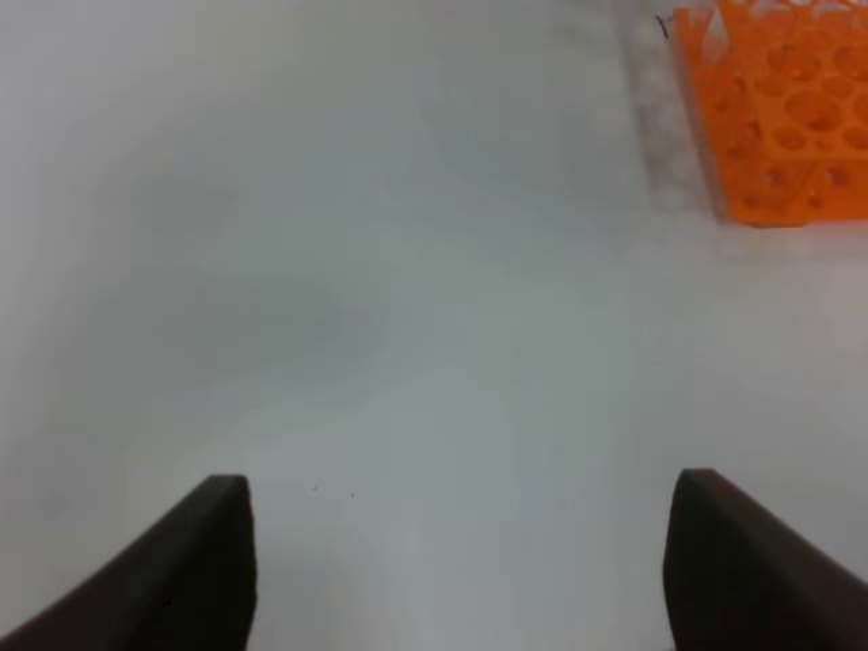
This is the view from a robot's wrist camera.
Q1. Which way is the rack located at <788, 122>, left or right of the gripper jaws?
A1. right

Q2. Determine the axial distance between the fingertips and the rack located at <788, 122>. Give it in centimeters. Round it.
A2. 31 centimeters

